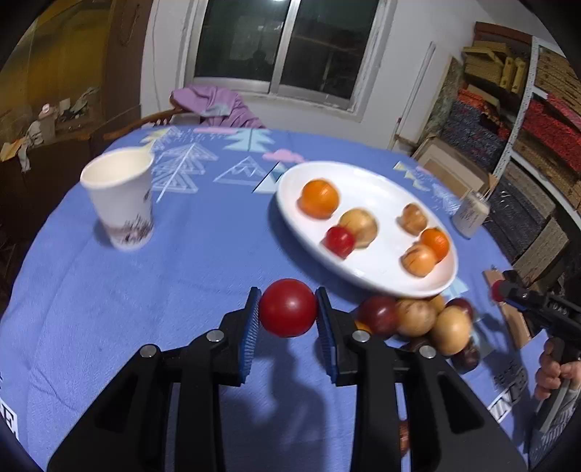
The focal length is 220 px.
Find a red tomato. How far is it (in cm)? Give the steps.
Location: (340, 241)
Edges: (327, 232), (352, 250)
Apparent span = sqrt((352 - 327)**2 + (250 - 232)**2) = 31 px
True span ~ 3.1 cm
Depth = focal length * true span / apparent span = 220 * 3.1 / 31 = 22.0 cm
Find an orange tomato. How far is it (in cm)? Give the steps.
Location: (319, 197)
Edges: (301, 192), (337, 206)
Apparent span = sqrt((337 - 301)**2 + (206 - 192)**2) = 39 px
True span ~ 4.4 cm
Depth = focal length * true span / apparent span = 220 * 4.4 / 39 = 24.8 cm
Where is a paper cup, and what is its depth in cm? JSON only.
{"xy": [120, 202], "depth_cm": 14.3}
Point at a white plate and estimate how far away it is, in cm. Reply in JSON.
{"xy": [374, 268], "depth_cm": 22.5}
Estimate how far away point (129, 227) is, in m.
0.165
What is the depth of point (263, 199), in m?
0.288
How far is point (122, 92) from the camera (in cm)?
68.4
